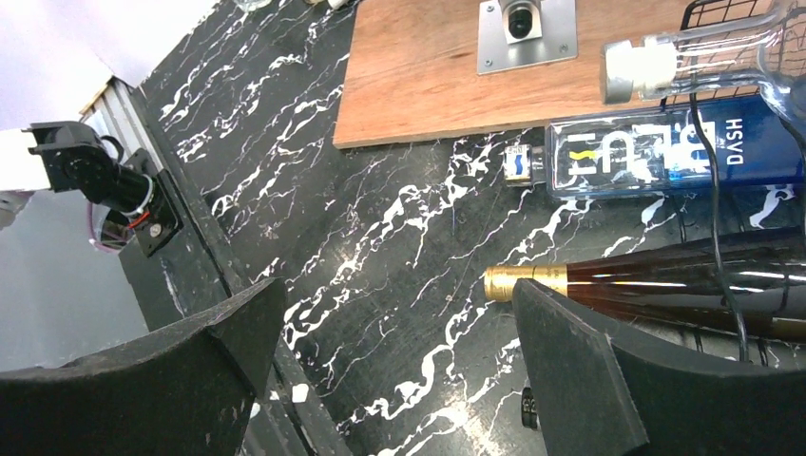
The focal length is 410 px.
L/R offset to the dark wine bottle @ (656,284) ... Right: 17.3 centimeters.
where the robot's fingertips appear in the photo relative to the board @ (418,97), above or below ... Below.
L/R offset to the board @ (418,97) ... Right: 2.3 centimeters.
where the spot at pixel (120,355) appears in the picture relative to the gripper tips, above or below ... Below.
